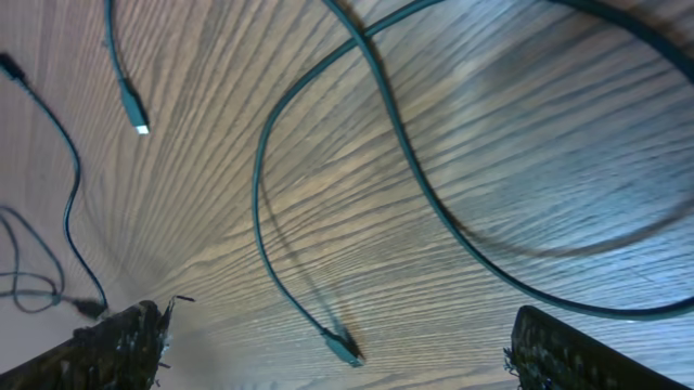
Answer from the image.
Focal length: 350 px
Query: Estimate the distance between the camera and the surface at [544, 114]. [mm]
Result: 139 millimetres
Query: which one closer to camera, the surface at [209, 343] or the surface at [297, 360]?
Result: the surface at [297, 360]
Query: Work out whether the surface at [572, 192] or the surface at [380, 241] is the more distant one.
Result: the surface at [380, 241]
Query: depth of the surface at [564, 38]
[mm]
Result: 125 millimetres
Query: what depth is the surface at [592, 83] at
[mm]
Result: 127 millimetres
